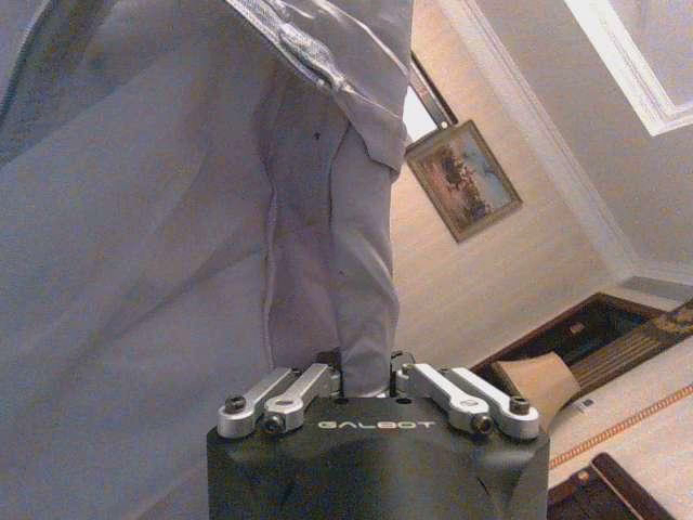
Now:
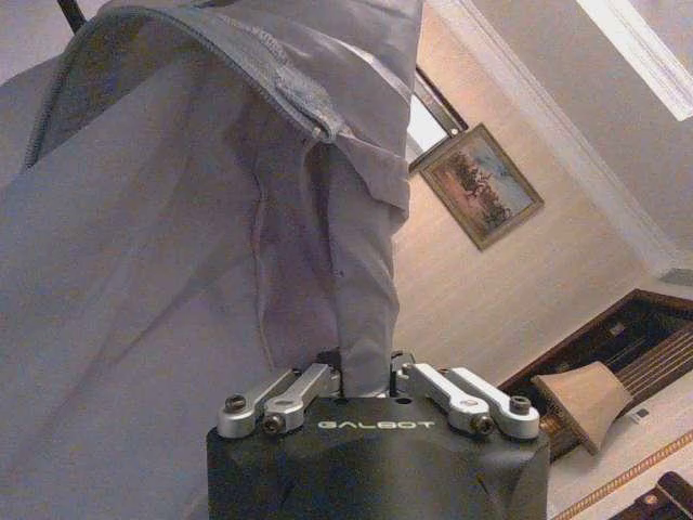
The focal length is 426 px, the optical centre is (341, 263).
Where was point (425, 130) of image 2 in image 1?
[416, 121]
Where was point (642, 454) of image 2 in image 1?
[583, 438]
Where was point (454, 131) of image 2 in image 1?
[444, 124]
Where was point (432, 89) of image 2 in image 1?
[427, 81]
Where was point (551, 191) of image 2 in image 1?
[530, 191]
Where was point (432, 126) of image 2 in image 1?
[424, 117]
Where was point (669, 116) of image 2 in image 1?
[643, 130]
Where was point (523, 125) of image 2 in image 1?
[510, 125]
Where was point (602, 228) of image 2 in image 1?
[574, 231]
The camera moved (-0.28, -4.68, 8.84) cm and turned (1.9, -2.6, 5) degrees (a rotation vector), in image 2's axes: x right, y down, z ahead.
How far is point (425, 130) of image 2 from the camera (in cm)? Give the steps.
Same point in image 1: (416, 121)
Lens distortion: small
Corrected for the turn = (416, 121) rotated by (-1.9, 2.6, -5) degrees = (423, 129)
Shift in x = 423 - 425 = -2 px, too small to triangulate
Depth: about 340.8 cm
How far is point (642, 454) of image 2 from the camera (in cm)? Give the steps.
Same point in image 1: (583, 438)
Lens distortion: small
Corrected for the turn = (583, 438) rotated by (-1.9, 2.6, -5) degrees = (629, 436)
Shift in y = 436 - 454 = -18 px
Pixels from centre = 436 - 263 = 173 px
Depth = (focal length * move down - pixels from centre * move ahead) / shift = (426 * (-4.68) - 173 * 8.84) / (-18) = (-1993.68 - 1529.32) / (-18) = -3523 / (-18) = 195.7 cm
